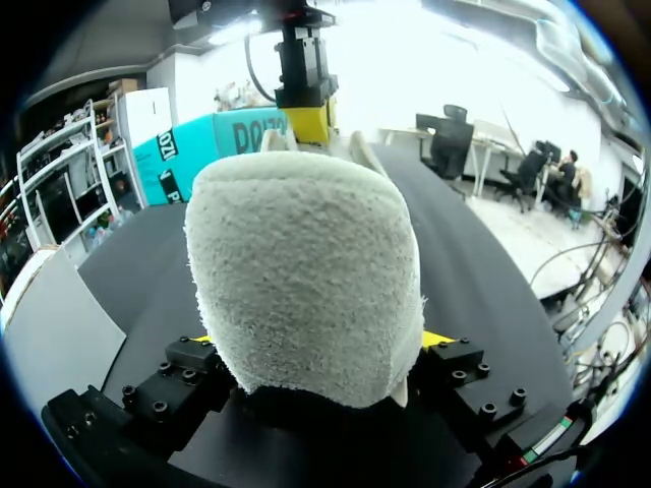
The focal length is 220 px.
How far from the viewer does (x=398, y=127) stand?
2278mm

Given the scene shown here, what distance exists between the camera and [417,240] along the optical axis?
0.22 m

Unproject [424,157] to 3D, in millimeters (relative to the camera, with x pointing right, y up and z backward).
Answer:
(1164, 1115, -2211)

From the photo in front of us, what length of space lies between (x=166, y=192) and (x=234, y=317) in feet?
1.53

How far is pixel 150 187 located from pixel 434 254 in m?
0.56

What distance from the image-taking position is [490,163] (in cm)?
242.0

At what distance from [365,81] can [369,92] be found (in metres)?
0.16

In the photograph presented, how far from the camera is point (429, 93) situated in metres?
2.13

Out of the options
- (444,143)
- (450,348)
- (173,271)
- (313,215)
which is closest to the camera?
(313,215)

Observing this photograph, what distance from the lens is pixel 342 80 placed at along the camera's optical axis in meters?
2.21

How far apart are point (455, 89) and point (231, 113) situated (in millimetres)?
3332

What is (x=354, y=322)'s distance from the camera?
0.05 meters

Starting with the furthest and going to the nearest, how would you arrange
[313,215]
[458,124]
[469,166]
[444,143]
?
1. [469,166]
2. [444,143]
3. [458,124]
4. [313,215]

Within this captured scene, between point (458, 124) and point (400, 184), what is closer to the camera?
point (400, 184)

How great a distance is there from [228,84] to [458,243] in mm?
3800

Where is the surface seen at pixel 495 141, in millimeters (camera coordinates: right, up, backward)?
(2617, 1685, -2242)

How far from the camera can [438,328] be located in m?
0.13

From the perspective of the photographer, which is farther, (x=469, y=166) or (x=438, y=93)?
(x=469, y=166)

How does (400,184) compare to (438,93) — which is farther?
(438,93)

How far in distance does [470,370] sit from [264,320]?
8.1 cm

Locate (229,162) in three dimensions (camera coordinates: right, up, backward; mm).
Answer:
(-27, 24, -51)

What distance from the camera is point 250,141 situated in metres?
0.38

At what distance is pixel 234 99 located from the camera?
252.1 cm
